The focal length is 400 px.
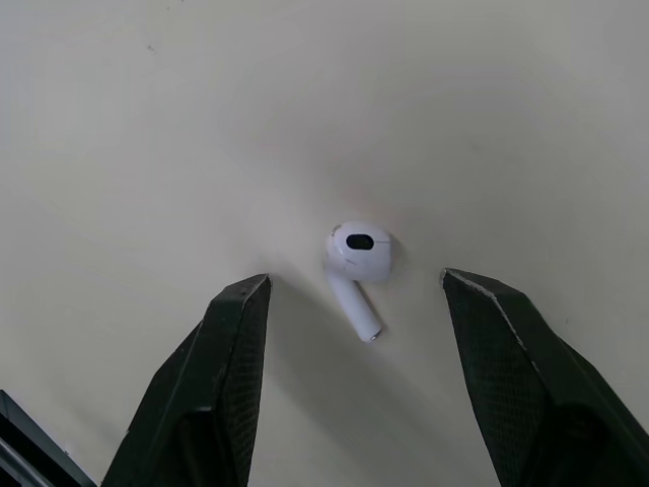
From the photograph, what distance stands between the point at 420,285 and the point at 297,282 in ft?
0.106

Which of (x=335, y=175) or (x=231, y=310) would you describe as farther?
(x=335, y=175)

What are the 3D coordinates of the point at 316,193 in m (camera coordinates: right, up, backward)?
(-0.002, 0.013, -0.101)

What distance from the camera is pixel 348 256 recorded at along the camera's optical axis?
0.325 ft

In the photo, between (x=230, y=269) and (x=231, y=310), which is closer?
(x=231, y=310)

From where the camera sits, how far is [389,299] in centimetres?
10.3

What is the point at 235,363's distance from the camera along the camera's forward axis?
0.223 ft

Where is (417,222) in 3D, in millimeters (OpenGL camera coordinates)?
(23, 5, -98)

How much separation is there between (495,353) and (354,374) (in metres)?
0.044

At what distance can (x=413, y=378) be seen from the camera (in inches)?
4.15

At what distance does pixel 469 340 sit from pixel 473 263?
2.1cm

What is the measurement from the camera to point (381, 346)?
0.106m

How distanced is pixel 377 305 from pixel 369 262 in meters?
0.013

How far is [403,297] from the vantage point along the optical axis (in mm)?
103

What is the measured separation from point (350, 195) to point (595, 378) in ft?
0.206

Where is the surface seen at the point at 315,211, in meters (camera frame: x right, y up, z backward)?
(-0.003, 0.008, -0.102)

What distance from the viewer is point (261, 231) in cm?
10.5

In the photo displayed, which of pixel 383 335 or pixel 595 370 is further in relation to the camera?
pixel 383 335

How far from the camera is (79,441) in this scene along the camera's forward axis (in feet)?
0.404

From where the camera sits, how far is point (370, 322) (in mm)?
103
